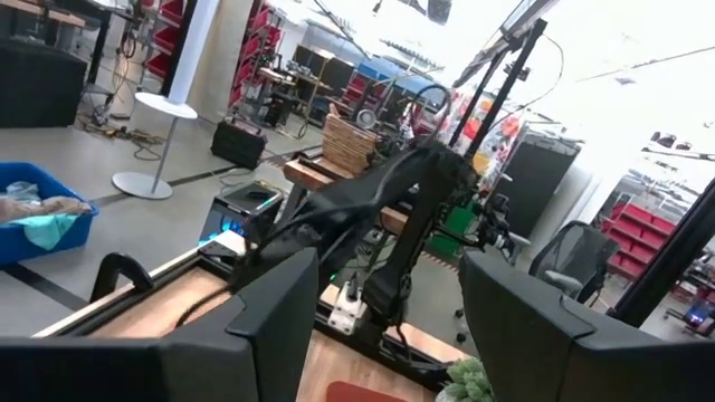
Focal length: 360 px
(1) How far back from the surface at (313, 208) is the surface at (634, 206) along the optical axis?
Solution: 3.94 metres.
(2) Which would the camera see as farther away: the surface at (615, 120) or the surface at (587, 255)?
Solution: The surface at (615, 120).
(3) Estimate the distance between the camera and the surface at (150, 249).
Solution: 2.10 metres.
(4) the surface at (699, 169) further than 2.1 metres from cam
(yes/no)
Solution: Yes.
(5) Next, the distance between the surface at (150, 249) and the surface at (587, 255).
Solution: 2.82 metres.
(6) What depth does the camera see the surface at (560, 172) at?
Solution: 4.65 metres.
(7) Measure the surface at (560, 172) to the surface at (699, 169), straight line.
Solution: 1.39 metres.
